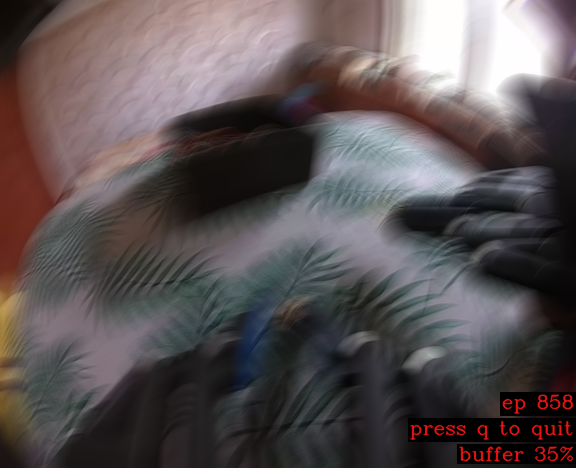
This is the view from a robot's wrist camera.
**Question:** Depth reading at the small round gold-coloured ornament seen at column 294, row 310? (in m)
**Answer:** 0.125

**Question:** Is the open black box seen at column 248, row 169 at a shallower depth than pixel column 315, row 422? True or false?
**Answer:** false

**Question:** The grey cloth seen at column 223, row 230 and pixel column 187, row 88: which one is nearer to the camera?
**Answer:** grey cloth seen at column 223, row 230

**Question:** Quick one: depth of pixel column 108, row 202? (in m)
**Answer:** 0.198

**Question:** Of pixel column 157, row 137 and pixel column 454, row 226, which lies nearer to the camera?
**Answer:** pixel column 454, row 226

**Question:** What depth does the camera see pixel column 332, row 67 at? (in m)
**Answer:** 1.351

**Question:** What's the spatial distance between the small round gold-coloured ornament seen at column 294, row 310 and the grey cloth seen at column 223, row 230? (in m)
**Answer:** 0.085

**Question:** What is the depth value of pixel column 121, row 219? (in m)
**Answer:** 0.178

